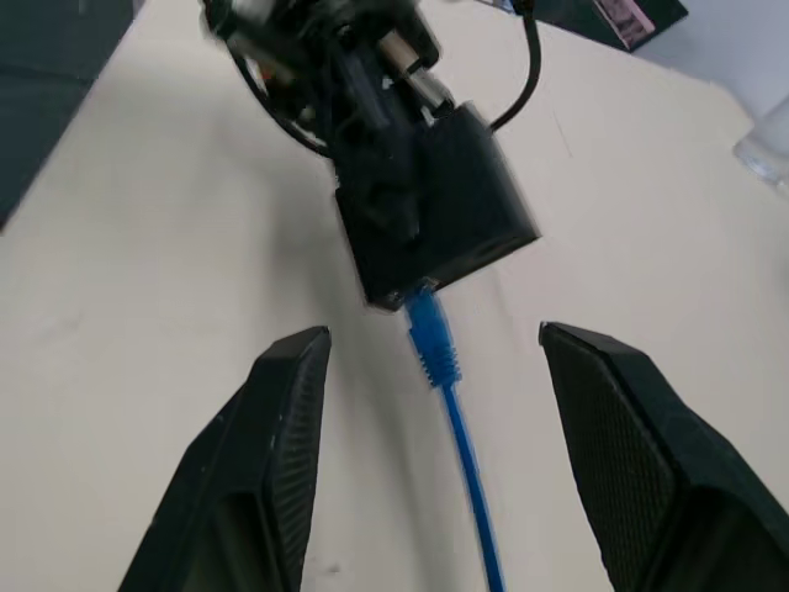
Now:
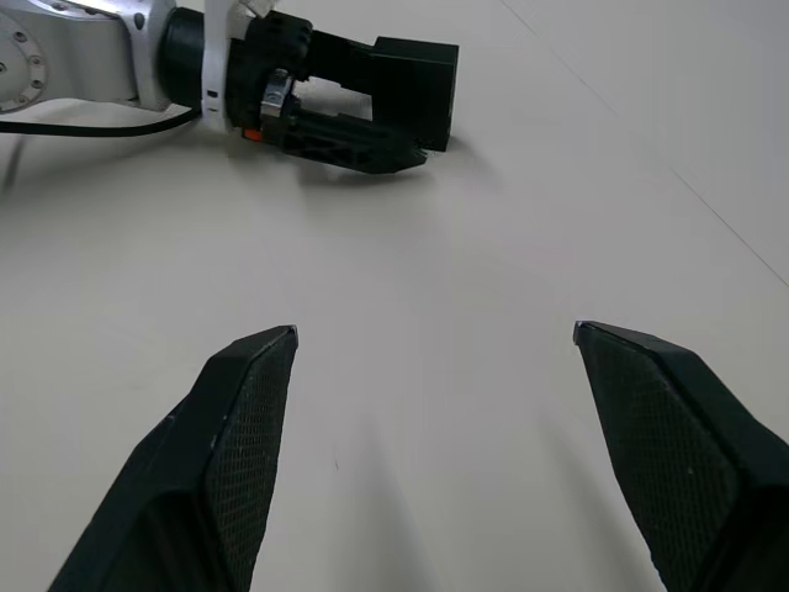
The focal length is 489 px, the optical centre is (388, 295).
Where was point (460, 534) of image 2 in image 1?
[409, 545]
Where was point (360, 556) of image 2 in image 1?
[331, 536]
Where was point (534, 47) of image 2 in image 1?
[566, 185]
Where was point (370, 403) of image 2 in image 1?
[368, 422]
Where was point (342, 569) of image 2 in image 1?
[315, 540]
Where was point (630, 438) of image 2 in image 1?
on the gripper
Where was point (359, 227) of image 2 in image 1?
hidden
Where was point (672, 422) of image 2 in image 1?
on the gripper
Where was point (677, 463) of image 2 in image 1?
on the gripper
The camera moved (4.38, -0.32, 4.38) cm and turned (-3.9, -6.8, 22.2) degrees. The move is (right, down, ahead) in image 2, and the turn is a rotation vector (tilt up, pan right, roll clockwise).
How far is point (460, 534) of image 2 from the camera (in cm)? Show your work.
Match in image 1: (409, 545)
Lens distortion: small
With the camera's turn undone = (409, 545) rotated by (3.9, 6.8, -22.2) degrees = (551, 473)
Parallax in x = 551 − 460 = 91 px
Pixels from centre = 551 − 388 = 163 px
Depth = (focal length × move right − pixels from centre × move ahead) / parallax = (489 × 4.38 − 163 × 4.38) / 91 = (2141.82 − 713.94) / 91 = 1427.88 / 91 = 15.7 cm
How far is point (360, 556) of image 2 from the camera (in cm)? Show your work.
Match in image 1: (331, 536)
Lens distortion: small
With the camera's turn undone = (331, 536) rotated by (3.9, 6.8, -22.2) degrees = (475, 490)
Parallax in x = 475 − 360 = 115 px
Pixels from centre = 475 − 388 = 87 px
Depth = (focal length × move right − pixels from centre × move ahead) / parallax = (489 × 4.38 − 87 × 4.38) / 115 = (2141.82 − 381.06) / 115 = 1760.76 / 115 = 15.3 cm
